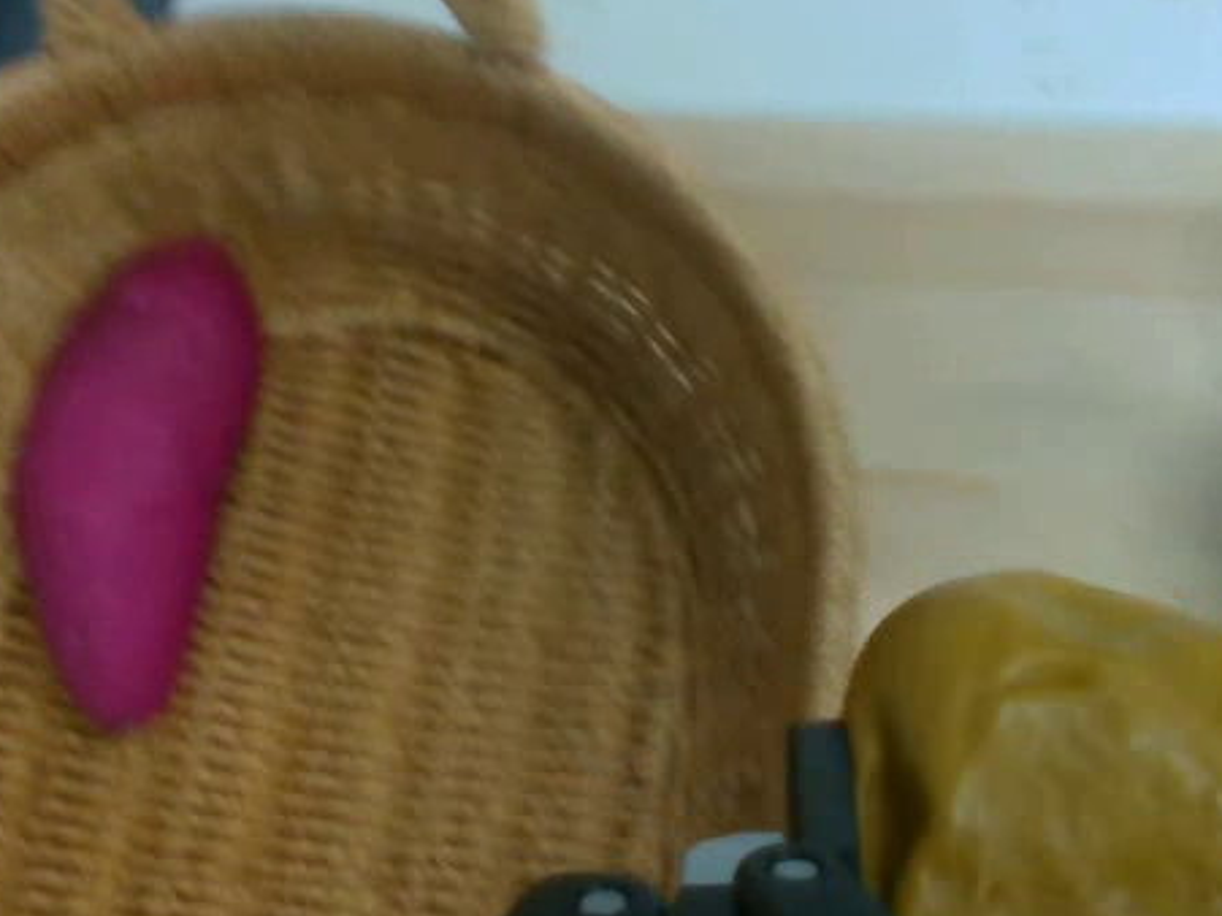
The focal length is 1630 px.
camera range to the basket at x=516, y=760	376 millimeters
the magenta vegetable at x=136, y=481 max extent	106 millimeters
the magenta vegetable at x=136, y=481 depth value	360 millimeters
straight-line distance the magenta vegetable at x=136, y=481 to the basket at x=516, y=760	103 millimeters
